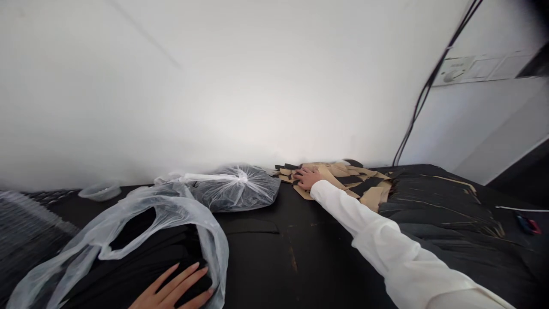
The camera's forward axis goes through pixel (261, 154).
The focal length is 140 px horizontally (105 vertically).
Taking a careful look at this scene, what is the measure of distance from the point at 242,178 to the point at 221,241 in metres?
0.22

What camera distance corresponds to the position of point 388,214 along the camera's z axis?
391 mm

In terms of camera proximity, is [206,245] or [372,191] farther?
[372,191]

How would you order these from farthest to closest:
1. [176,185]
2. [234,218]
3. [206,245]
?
[176,185]
[234,218]
[206,245]

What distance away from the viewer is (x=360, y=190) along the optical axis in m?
0.48

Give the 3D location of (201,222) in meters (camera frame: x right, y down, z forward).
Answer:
(-0.156, 0.236, 0.358)

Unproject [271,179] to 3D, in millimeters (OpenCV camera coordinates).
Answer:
(40, 123, 499)

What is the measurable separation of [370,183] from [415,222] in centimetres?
16.7

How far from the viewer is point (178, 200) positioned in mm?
386

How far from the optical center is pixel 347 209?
1.005 feet

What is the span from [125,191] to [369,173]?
1.13 metres

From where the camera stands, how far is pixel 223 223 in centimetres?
43.2

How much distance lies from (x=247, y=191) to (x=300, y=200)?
0.660ft

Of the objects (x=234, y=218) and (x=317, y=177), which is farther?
(x=317, y=177)

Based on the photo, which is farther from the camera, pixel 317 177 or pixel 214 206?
pixel 317 177

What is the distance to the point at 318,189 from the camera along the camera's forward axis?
1.436 feet

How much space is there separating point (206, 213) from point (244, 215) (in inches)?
5.41

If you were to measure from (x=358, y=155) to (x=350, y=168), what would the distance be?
0.11m

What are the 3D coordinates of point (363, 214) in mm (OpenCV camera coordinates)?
(206, 158, 275)

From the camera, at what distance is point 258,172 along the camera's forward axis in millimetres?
520

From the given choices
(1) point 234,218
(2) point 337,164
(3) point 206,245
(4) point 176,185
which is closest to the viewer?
(3) point 206,245

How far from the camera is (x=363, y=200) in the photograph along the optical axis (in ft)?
1.47

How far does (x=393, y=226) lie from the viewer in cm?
24.5
